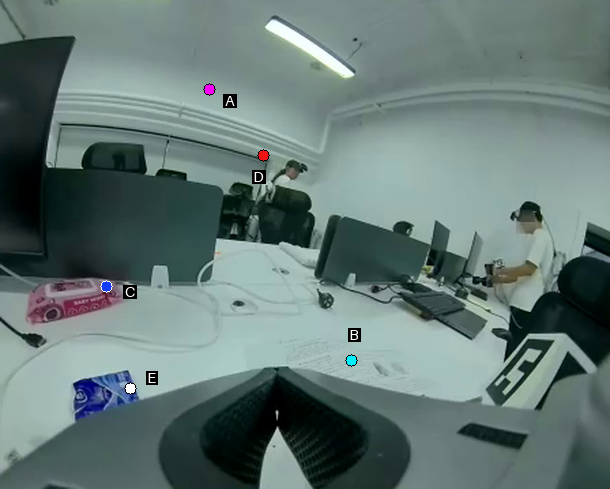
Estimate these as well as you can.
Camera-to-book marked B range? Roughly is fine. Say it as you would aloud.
Thirty-five centimetres.
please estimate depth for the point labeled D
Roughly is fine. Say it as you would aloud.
Three hundred sixty-five centimetres.
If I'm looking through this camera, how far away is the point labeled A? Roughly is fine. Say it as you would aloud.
Two hundred thirty-seven centimetres.
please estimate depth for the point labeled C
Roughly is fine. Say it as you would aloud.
Twenty-nine centimetres.
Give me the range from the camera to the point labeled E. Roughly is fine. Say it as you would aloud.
Fourteen centimetres.
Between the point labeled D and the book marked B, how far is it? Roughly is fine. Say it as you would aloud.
Three hundred eighty-nine centimetres.
